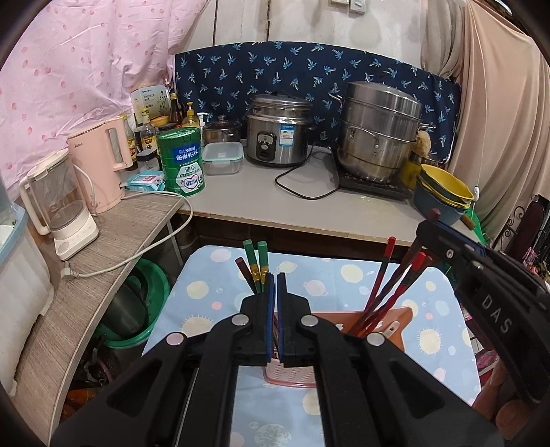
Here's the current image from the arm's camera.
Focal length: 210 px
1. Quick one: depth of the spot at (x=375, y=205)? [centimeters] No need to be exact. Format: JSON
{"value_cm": 63}
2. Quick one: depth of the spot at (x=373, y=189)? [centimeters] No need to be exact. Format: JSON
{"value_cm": 65}
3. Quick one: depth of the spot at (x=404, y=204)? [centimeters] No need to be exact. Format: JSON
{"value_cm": 66}
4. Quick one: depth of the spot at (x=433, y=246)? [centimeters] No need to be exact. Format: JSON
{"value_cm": 11}
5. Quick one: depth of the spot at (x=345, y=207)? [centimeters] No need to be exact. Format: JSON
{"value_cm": 60}
